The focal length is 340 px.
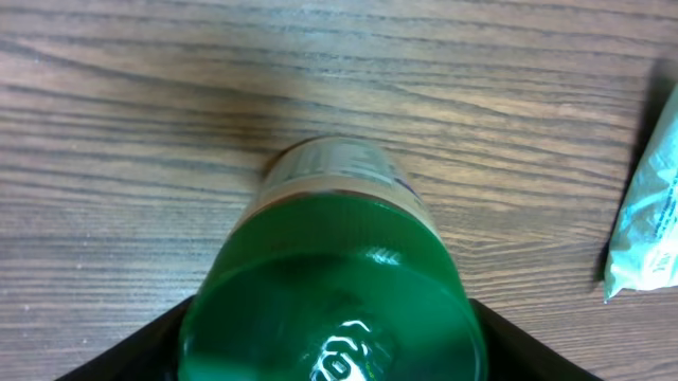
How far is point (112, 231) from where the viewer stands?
13.9 cm

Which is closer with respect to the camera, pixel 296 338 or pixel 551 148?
pixel 296 338

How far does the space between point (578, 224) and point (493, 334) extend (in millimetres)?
153

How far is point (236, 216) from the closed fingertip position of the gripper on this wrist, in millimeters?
72

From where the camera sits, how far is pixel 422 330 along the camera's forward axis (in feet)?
0.217

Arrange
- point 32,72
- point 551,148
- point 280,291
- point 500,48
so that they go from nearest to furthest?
point 280,291 < point 32,72 < point 500,48 < point 551,148

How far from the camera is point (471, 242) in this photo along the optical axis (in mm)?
177

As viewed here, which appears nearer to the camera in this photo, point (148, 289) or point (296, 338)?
point (296, 338)

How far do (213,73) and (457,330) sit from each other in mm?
118

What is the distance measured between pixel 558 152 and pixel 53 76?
0.717ft

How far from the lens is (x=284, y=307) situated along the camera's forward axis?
0.064 metres

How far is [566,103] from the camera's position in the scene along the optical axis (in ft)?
0.538

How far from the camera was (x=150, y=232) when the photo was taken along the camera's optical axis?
143 mm

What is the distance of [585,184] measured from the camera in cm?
18.1

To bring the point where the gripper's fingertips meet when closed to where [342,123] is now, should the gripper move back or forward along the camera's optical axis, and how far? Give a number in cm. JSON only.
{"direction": "forward", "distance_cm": 5.0}

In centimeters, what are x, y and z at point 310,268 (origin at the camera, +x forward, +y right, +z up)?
(6.2, -0.5, -1.4)

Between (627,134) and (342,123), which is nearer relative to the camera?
(342,123)

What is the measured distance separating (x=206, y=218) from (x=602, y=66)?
196 millimetres

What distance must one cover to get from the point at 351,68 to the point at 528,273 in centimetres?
14.9

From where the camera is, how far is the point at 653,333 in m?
0.229

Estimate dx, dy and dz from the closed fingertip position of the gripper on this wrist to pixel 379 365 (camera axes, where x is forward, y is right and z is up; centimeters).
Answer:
(-2.7, 0.9, 0.0)

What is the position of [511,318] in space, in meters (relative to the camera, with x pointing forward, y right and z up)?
(0.199, 0.102, -0.075)

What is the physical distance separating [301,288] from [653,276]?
0.724 feet

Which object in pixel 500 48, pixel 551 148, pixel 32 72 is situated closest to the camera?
pixel 32 72

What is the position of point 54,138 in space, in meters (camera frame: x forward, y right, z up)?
(0.125, -0.104, 0.019)

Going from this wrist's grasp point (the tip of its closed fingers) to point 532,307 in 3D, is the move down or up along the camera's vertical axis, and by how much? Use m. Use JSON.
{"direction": "down", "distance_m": 0.034}

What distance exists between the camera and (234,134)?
0.452 ft
